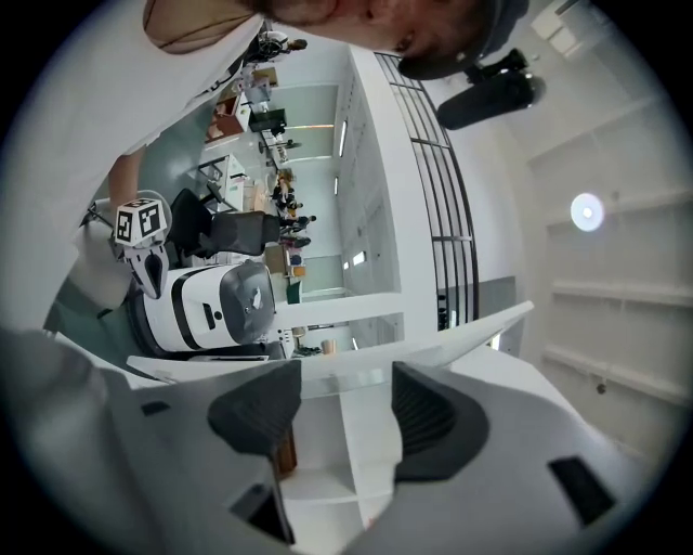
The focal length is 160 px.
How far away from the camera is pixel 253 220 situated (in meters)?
1.443

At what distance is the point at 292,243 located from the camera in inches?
198.01

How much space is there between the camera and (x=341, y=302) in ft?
5.522

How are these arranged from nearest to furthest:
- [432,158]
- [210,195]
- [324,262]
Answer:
[210,195] < [432,158] < [324,262]

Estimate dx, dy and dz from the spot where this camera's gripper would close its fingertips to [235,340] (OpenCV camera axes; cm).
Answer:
(-69.4, 33.2, 76.6)

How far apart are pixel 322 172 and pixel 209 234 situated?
19.287 ft

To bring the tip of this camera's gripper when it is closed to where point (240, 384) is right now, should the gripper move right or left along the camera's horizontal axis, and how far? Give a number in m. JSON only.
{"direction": "left", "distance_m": 0.036}

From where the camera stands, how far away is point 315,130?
15.005 feet

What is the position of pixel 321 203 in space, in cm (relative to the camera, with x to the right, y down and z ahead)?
(-102.1, -290.5, 589.4)

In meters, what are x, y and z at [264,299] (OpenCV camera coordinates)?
(-0.638, 0.158, 1.178)

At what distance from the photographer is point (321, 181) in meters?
5.806

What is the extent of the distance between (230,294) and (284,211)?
5.819 m

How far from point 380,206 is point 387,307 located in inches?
71.09

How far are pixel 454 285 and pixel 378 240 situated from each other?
1.538 metres

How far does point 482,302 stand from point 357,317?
2863 mm

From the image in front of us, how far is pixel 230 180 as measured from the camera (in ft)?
5.381

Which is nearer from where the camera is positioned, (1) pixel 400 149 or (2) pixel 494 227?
(1) pixel 400 149

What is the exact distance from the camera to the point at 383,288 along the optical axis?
9.541ft

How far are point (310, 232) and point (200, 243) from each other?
17.278ft

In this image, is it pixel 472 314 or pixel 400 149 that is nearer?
pixel 400 149

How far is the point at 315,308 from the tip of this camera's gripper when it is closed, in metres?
1.596

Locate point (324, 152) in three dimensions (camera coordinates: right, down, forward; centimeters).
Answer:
(-89.8, -486.5, 533.6)

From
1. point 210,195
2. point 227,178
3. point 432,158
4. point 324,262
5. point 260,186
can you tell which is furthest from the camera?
point 324,262

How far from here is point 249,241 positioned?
1402 millimetres

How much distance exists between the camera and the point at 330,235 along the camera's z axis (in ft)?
19.754

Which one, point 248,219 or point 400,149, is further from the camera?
point 400,149

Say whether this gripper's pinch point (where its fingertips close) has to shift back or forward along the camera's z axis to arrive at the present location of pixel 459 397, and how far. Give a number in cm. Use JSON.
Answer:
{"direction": "back", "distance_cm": 6.0}
